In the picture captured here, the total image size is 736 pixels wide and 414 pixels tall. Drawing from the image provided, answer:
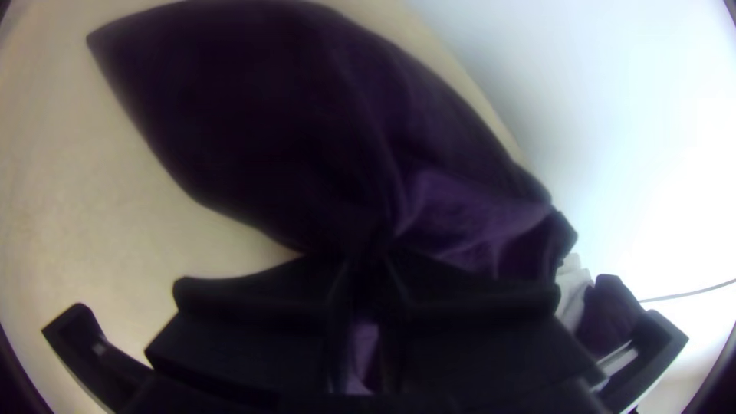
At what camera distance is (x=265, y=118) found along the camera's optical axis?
5.94 inches

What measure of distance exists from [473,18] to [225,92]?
1.241 ft

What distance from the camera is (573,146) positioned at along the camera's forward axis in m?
0.354

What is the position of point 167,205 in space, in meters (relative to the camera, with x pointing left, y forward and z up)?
(0.127, 0.130, -0.019)

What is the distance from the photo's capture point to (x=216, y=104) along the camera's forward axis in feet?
0.489

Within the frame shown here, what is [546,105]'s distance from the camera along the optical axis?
35.2 cm

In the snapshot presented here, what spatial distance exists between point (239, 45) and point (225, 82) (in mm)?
34

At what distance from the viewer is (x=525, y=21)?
0.290 m

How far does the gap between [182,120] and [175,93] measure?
2.2 centimetres

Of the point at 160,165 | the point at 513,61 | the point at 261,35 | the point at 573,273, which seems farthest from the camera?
the point at 513,61

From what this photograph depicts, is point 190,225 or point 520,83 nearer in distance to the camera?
point 190,225

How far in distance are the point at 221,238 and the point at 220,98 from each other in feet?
0.299

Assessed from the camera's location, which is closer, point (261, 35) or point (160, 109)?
point (160, 109)

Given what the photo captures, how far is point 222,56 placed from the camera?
15.8cm

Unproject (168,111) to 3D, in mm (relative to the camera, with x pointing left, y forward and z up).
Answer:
(133, 133, 43)

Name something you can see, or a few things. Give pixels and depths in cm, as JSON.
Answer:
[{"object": "shirt", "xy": [254, 114], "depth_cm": 15.2}]

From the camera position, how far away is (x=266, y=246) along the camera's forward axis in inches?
6.08

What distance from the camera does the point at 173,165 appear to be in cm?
13.2
